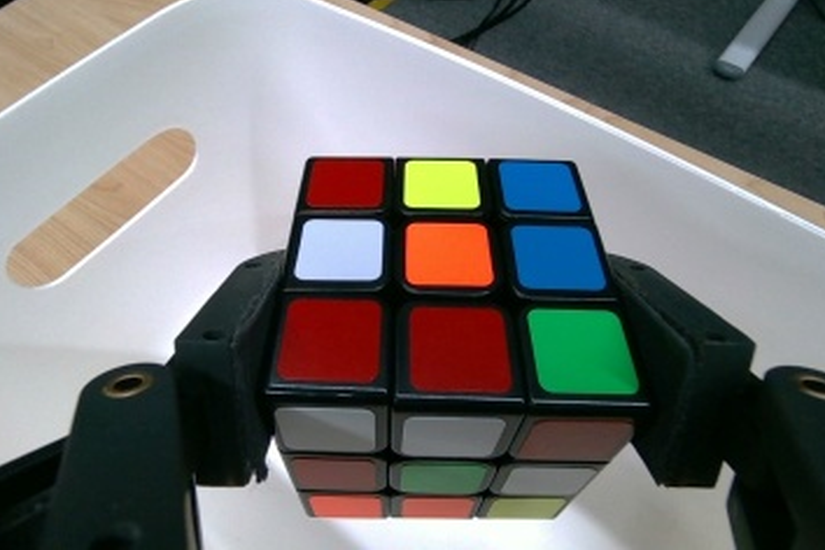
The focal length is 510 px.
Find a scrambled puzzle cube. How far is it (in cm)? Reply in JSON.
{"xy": [453, 329], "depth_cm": 8.1}
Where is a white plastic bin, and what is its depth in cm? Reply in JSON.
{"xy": [57, 376], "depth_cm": 20.6}
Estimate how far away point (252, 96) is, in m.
0.21
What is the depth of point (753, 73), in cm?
121.8
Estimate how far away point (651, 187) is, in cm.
14.0
